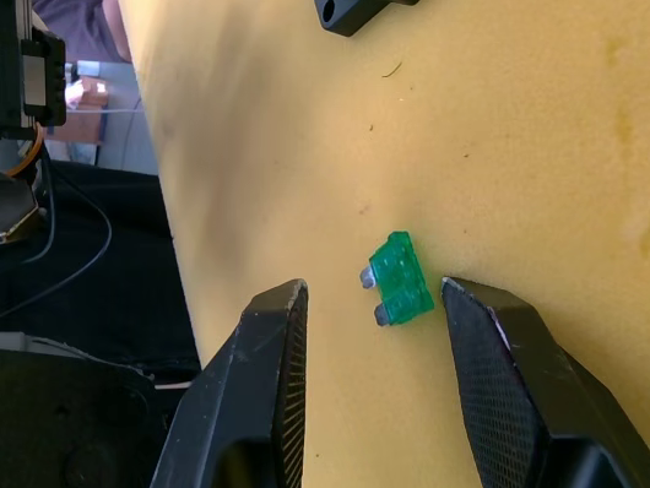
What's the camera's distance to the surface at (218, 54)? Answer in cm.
Maybe 21.0 cm.

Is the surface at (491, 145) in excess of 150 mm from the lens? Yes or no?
no

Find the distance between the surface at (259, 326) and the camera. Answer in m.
Looks like 0.074 m.

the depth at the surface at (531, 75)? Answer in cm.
The camera is 8.4 cm from the surface at (531, 75).

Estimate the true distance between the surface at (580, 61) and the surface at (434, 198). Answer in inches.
It comes to 1.5 in.

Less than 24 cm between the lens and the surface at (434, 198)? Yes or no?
yes

